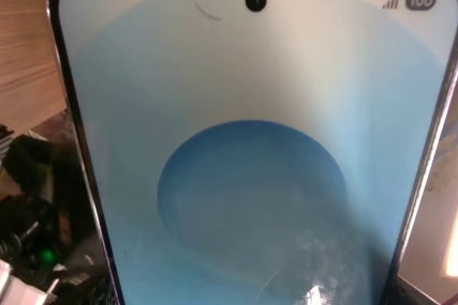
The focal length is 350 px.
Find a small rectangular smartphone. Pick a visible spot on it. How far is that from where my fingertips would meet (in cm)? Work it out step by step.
Where the fingertips would meet: at (247, 287), depth ≈ 9.5 cm
Small rectangular smartphone: at (261, 81), depth ≈ 6.5 cm
Ahead = object depth - fingertip depth = 6.5 - 9.5 = -3.0 cm
Right of the fingertips ≈ 0.3 cm
Down from the fingertips ≈ -4.9 cm
Distance = √(ahead² + right² + down²) = √((-3.0)² + 0.3² + (-4.9)²) = 5.8 cm
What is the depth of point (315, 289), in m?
0.09
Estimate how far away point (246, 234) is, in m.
0.08
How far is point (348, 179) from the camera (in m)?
0.07
